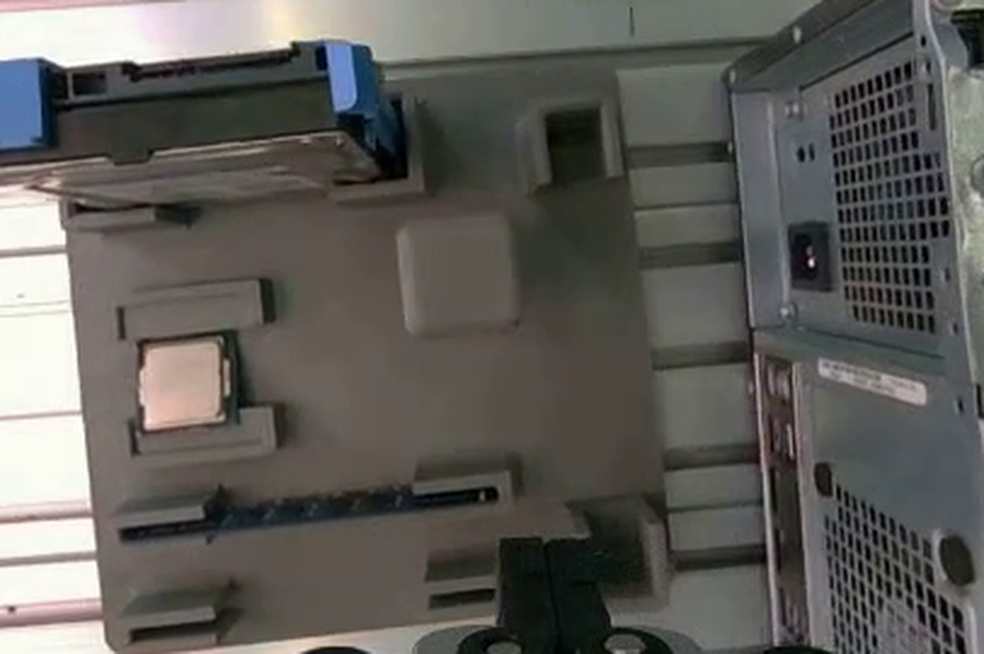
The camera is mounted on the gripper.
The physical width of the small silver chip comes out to 3.2 centimetres.
